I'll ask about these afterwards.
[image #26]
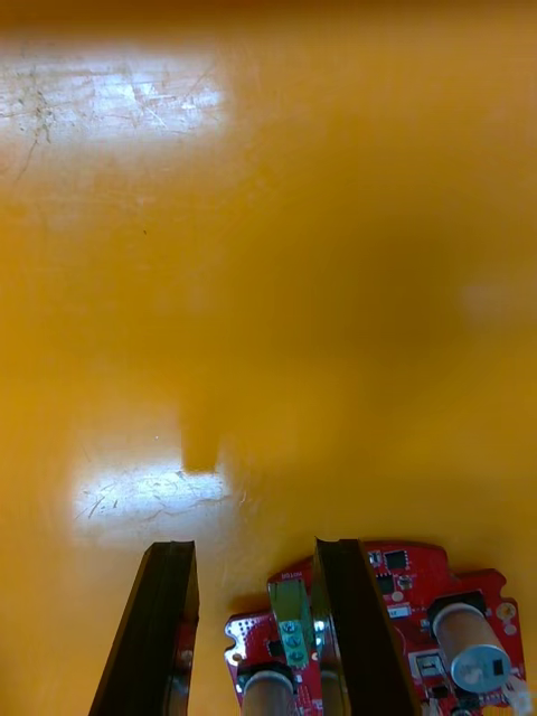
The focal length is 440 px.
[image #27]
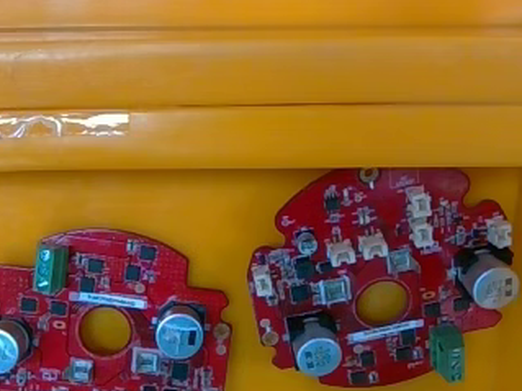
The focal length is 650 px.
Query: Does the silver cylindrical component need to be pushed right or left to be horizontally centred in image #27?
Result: Right.
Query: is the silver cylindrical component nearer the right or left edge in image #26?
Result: Right.
